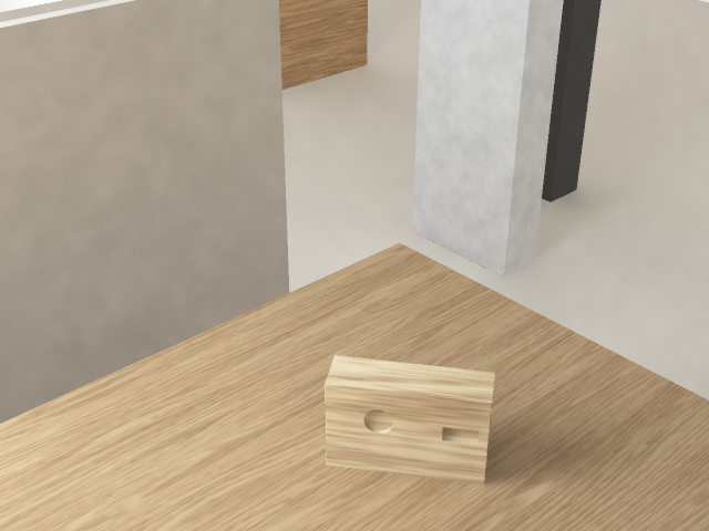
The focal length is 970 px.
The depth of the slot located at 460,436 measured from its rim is 0.8 cm.
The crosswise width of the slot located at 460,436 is 1.5 cm.
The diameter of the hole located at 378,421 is 2.7 cm.
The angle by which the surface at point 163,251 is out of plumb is 0 deg.
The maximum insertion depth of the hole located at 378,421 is 0.4 cm.
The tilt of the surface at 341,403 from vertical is 0 deg.
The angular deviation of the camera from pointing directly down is 60 deg.
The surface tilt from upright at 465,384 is 90 deg.
